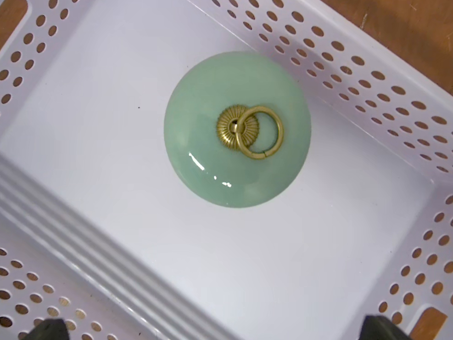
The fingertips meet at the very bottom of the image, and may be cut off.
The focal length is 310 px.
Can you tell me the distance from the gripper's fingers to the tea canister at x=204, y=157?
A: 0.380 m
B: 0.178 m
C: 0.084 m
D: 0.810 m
C: 0.084 m
